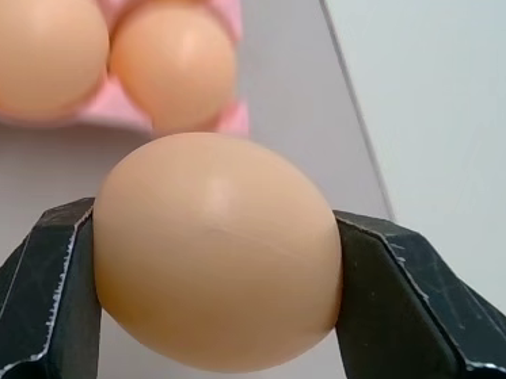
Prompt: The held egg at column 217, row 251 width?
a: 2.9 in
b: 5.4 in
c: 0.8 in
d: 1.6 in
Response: d

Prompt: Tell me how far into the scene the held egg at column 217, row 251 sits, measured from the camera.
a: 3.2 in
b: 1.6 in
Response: a

